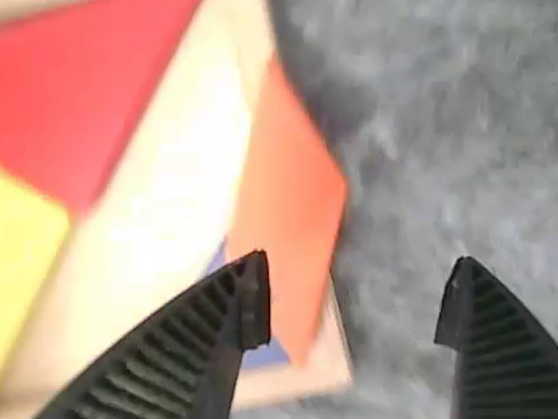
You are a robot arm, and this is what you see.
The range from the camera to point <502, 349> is 0.098 metres.
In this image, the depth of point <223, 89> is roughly 0.158 metres.
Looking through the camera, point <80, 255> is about 0.177 metres away.
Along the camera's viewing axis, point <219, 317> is 0.108 metres out.
